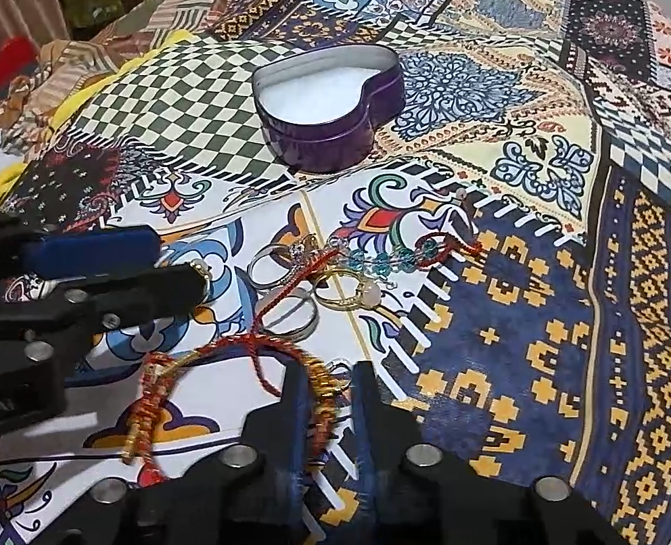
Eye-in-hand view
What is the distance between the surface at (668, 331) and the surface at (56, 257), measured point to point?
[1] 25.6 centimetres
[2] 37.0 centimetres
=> [1]
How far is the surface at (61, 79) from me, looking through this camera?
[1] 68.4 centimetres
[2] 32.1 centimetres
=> [1]
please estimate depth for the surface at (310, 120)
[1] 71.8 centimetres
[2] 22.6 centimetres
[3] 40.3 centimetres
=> [2]
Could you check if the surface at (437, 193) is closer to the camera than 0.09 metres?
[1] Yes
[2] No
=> [2]
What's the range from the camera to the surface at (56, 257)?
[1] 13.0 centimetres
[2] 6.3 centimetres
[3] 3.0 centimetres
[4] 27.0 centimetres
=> [1]
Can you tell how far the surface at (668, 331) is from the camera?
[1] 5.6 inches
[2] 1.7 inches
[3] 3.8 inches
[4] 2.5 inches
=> [1]
